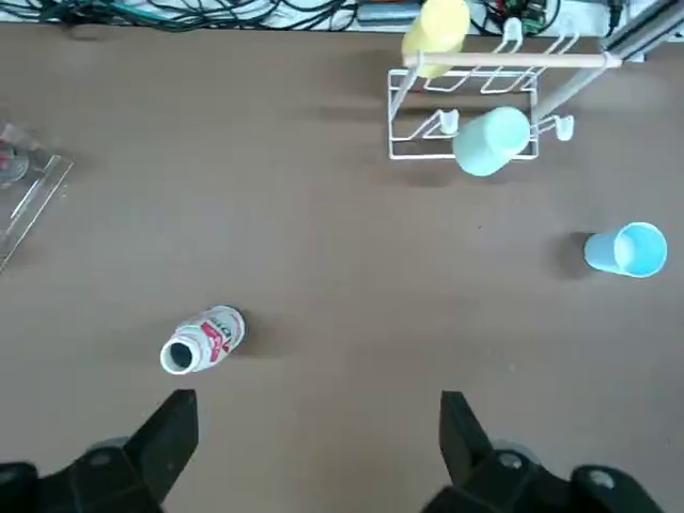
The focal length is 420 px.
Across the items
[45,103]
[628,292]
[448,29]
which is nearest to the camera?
[448,29]

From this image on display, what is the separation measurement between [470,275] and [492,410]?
0.21m

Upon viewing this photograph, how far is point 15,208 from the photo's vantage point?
23.31 inches

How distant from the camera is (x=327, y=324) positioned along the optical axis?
62.3cm

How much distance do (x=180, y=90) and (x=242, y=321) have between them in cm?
35.3

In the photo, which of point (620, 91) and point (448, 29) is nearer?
point (448, 29)

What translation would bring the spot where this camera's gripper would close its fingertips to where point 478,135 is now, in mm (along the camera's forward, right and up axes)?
(333, 167, 201)

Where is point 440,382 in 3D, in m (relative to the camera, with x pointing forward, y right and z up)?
(0.633, 0.148, -0.183)

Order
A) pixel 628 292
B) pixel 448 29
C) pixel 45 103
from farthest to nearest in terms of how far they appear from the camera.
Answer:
1. pixel 628 292
2. pixel 45 103
3. pixel 448 29

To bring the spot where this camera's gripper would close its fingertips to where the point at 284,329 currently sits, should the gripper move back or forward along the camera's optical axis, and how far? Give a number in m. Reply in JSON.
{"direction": "forward", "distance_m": 0.463}

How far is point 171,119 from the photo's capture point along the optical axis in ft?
2.00

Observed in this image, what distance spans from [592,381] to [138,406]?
2.282ft

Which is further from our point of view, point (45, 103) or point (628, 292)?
point (628, 292)

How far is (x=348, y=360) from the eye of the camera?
625 millimetres

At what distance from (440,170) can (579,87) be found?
205mm

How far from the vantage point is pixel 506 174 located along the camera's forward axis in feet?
2.10

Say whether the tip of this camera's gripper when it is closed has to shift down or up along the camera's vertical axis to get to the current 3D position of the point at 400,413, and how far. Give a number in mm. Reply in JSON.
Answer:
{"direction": "down", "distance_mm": 179}

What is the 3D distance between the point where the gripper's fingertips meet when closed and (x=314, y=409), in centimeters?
49.7

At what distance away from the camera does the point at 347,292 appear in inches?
24.60

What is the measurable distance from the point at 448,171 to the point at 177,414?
58.1 cm

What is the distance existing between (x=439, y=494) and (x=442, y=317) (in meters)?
0.57

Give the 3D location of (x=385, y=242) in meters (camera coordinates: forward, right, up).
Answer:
(0.628, 0.062, 0.031)

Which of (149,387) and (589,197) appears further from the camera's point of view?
(589,197)

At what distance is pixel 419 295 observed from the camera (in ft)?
2.07

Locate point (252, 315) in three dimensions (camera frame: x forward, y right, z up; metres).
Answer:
(0.616, -0.135, -0.079)

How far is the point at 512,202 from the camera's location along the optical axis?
641 mm

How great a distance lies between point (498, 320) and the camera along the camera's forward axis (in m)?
0.64
